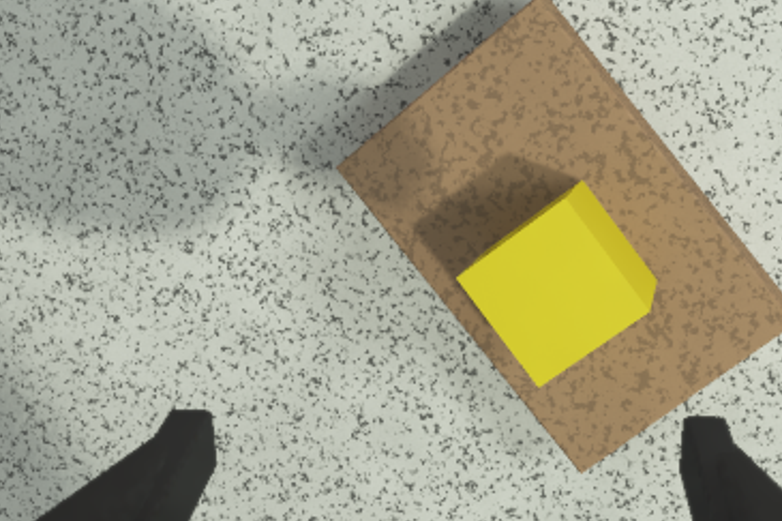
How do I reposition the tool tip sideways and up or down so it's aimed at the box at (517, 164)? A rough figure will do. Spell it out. one centimetre to the right / zero centimetres up
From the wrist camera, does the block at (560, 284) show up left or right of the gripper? right
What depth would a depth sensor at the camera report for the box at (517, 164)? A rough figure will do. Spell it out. thirty-one centimetres
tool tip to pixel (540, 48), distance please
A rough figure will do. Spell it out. sixteen centimetres
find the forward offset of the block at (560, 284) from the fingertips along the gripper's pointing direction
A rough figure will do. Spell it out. eleven centimetres
